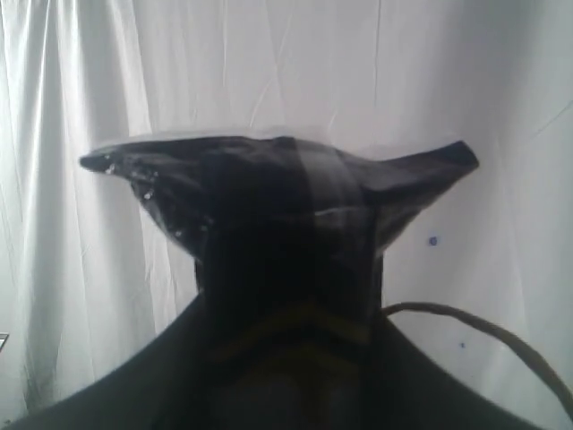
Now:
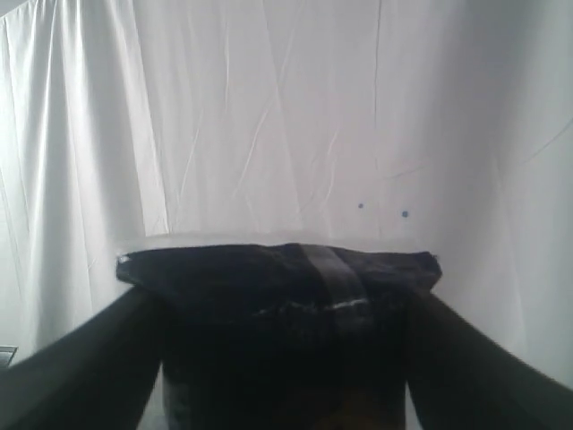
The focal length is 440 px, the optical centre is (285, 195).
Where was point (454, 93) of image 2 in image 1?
[454, 73]
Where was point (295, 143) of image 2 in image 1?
[292, 126]
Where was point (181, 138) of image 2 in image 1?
[177, 122]
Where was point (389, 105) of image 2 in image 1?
[388, 86]
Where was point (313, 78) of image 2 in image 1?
[312, 59]
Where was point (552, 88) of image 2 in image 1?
[554, 67]
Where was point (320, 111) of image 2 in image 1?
[319, 93]
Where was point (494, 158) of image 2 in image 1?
[494, 138]
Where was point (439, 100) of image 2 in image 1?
[438, 81]
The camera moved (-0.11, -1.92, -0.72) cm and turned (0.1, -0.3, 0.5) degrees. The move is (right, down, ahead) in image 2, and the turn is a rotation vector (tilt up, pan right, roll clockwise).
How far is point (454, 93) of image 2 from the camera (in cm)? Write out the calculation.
Same point in image 1: (454, 73)
Lens distortion: small
Without the rotation = (454, 73) rotated by (-0.1, 0.3, -0.5) degrees = (455, 72)
Disparity in y = 72 - 93 = -21 px
Pixels from centre = 72 - 195 = -123 px
Depth = (focal length · move down - pixels from centre · move ahead) / disparity = (440 · (-1.92) - (-123) · (-0.72)) / (-21) = (-844.8 - 88.56) / (-21) = -933.36 / (-21) = 44.4 cm
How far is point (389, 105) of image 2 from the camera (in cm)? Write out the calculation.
Same point in image 1: (388, 86)
Lens distortion: small
Without the rotation = (388, 86) rotated by (-0.1, 0.3, -0.5) degrees = (389, 86)
Disparity in y = 86 - 105 = -19 px
Pixels from centre = 86 - 195 = -109 px
Depth = (focal length · move down - pixels from centre · move ahead) / disparity = (440 · (-1.92) - (-109) · (-0.72)) / (-19) = (-844.8 - 78.48) / (-19) = -923.28 / (-19) = 48.6 cm
